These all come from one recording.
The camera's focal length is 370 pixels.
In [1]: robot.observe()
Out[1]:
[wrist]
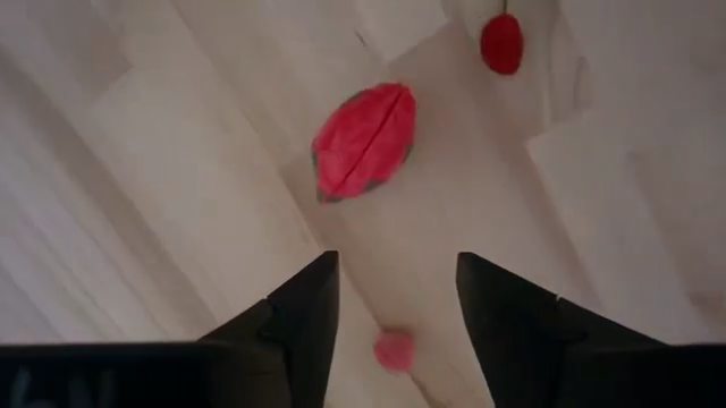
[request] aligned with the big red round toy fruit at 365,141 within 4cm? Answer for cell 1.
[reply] yep
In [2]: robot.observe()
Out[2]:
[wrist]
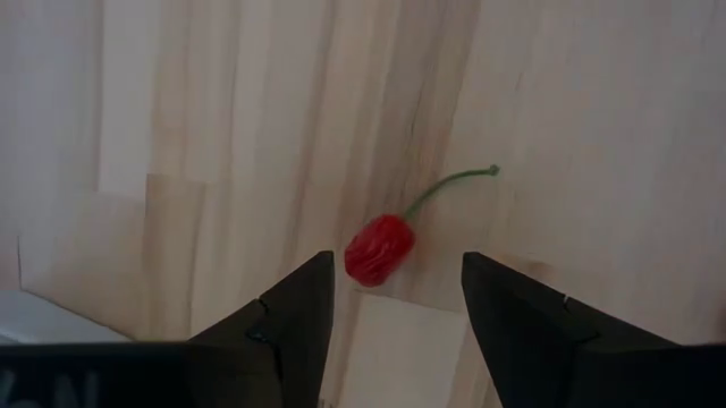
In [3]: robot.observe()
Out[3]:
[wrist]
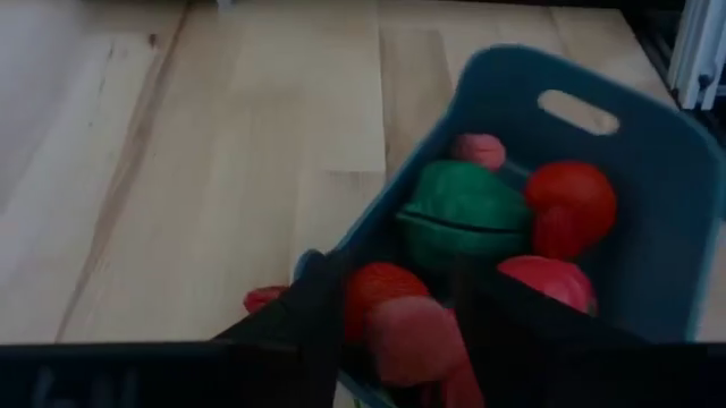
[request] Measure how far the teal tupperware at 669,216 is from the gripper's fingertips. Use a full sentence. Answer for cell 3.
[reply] The Euclidean distance from the gripper fingertips to the teal tupperware at 669,216 is 11.4cm.
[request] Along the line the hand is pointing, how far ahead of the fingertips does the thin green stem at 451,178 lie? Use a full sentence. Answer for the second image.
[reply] The approach depth from the fingertips to the thin green stem at 451,178 is about 3.0cm.
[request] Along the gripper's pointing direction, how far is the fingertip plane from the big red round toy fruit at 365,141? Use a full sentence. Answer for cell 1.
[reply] The forward distance from the fingertips along the approach axis to the big red round toy fruit at 365,141 is 8.3cm.
